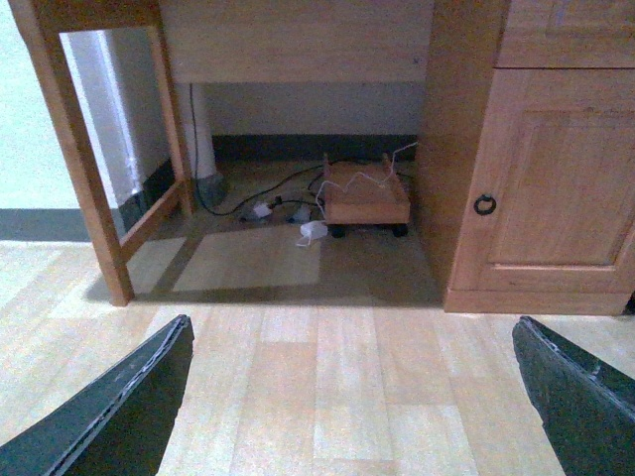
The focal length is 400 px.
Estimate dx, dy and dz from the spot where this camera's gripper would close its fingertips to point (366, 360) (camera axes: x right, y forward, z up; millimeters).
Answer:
(91, 697, -216)

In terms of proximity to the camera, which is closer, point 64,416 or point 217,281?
point 64,416

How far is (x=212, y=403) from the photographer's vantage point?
0.716m

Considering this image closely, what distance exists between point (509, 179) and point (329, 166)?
841mm

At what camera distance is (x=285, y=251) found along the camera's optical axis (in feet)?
3.750

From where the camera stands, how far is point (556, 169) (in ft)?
2.437

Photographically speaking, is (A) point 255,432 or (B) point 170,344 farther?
(A) point 255,432

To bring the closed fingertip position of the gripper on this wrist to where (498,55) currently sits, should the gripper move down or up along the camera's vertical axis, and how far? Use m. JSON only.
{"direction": "up", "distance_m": 0.332}

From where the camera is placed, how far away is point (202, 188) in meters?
1.398

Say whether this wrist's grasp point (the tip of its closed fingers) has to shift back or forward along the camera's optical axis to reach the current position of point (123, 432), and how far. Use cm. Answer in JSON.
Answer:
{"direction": "back", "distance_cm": 2.9}

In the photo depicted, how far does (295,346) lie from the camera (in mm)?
833

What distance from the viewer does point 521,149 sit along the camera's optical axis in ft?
2.380

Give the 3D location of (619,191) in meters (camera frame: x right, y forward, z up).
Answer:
(0.586, 0.760, 0.099)

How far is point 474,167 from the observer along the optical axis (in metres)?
0.748

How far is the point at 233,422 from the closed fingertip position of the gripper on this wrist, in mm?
668

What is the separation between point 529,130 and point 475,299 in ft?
1.278

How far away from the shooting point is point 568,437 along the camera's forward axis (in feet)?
0.269

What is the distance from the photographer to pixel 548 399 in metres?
0.087

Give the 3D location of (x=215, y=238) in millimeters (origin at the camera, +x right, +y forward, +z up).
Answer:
(-311, 1205, 13)

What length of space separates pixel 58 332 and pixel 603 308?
123.3 centimetres

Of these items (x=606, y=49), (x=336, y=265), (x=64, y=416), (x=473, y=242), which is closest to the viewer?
(x=64, y=416)

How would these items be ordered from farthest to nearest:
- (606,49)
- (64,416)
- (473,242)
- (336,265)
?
(336,265) → (473,242) → (606,49) → (64,416)

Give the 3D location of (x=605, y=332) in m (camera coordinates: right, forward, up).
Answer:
(0.628, 0.854, -0.197)

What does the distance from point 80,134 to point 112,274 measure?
0.308 m

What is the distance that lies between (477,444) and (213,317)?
1.932 ft

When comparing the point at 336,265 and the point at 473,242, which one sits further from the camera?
the point at 336,265

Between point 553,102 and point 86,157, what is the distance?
2.865 feet
